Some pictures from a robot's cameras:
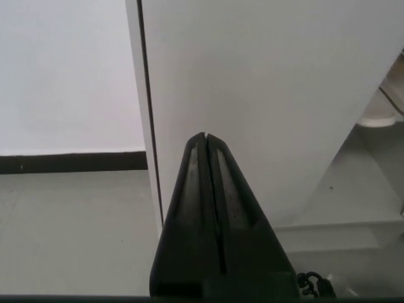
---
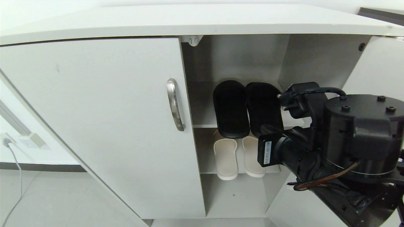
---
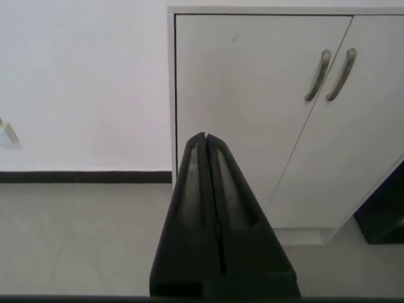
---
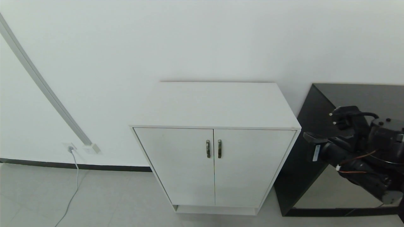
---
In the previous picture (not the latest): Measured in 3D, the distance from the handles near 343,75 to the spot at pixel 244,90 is 177 mm.
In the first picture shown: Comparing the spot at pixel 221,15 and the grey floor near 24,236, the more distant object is the grey floor near 24,236.
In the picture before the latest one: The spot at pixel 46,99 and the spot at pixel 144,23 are 433 mm apart.
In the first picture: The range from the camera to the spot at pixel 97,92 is 655 mm.
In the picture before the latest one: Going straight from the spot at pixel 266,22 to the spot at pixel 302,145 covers 329 mm.
